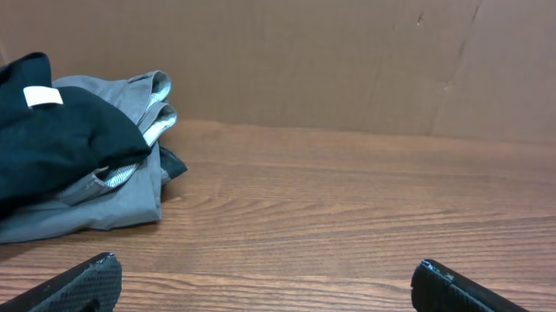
depth check: point 175,47 beyond point 425,270? yes
Is point 131,13 at a shallower depth than point 338,247? no
Say the depth of point 401,192. Answer in mm. About 455 millimeters from the camera.
Tell me how far into the scene point 443,129 sits, measured from the camera. Answer in mm. The camera is 653 millimeters from point 443,129.
If you measured straight from point 421,20 to point 401,192 with a ruler, what would you get? Answer in mm. roughly 309 millimeters
What depth does the camera see point 421,20 at? Answer in mm. About 543 millimeters from the camera.
What distance is there between point 175,47 and point 443,129? Answer in mm. That's roughly 554 millimeters.
Find the distance between point 425,270 and point 131,13. Answer in mm. Somewhere around 573 millimeters.
